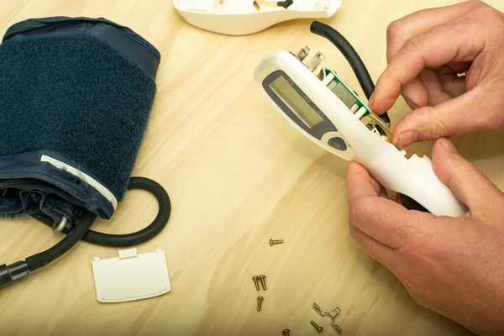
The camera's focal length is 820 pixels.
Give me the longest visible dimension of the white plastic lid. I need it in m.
The length of the white plastic lid is about 0.057 m.
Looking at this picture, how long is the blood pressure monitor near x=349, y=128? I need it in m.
From one end to the other, the blood pressure monitor near x=349, y=128 is roughly 0.186 m.
